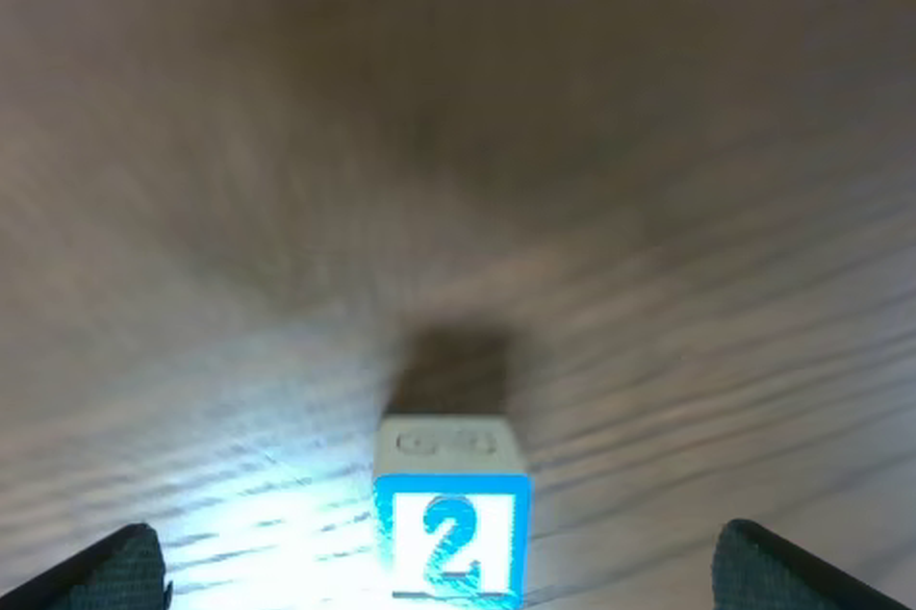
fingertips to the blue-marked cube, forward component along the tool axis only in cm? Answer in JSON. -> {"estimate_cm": 2.1}
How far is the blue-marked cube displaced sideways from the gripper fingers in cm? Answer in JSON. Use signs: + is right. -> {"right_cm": 0.5}
